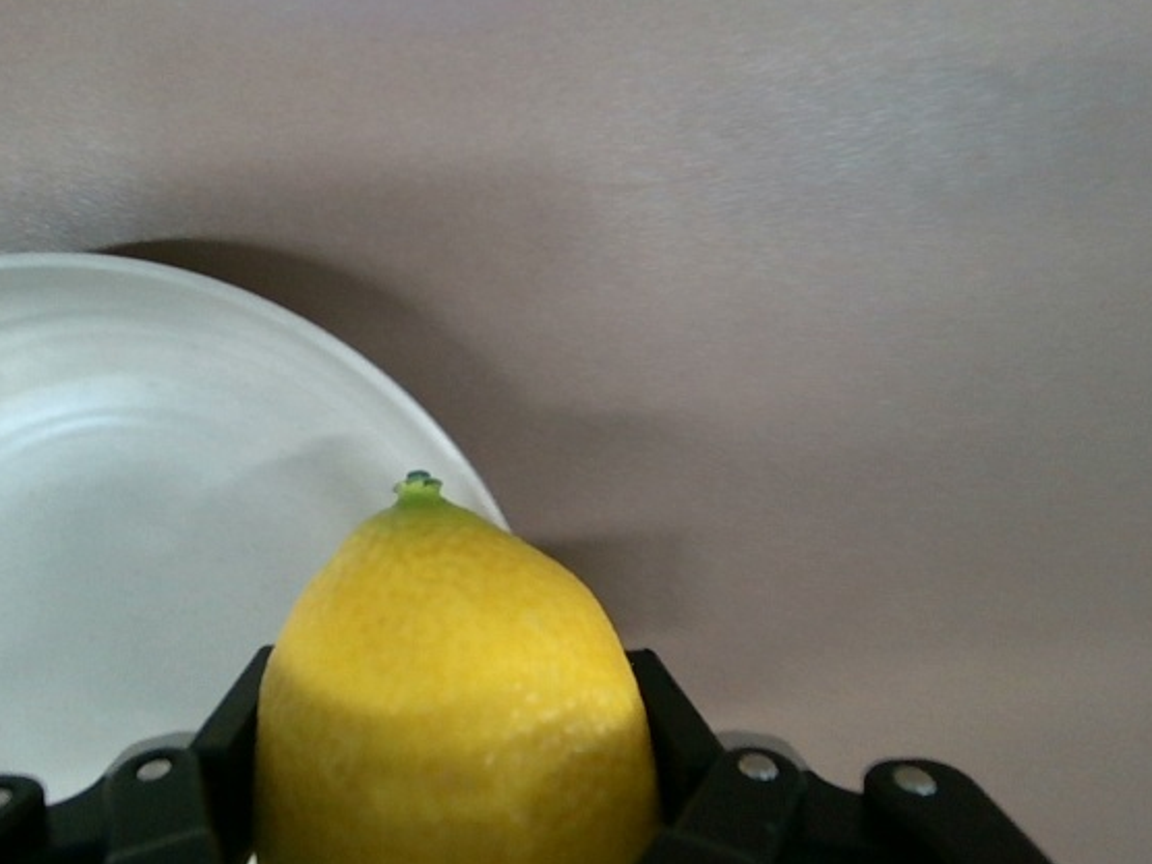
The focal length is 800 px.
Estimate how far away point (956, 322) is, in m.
0.180
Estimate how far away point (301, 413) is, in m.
0.178
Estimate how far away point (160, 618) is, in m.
0.188
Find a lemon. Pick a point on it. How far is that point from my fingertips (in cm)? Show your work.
Where the fingertips would meet: pixel (461, 670), depth ≈ 16.4 cm
Lemon: pixel (452, 726), depth ≈ 11.4 cm
Ahead = object depth − fingertip depth = 11.4 − 16.4 = -5.0 cm
Right of the fingertips ≈ 0.2 cm
Down from the fingertips ≈ -1.0 cm
Total distance = √(ahead² + right² + down²) = √((-5.0)² + 0.2² + (-1.0)²) = 5.1 cm
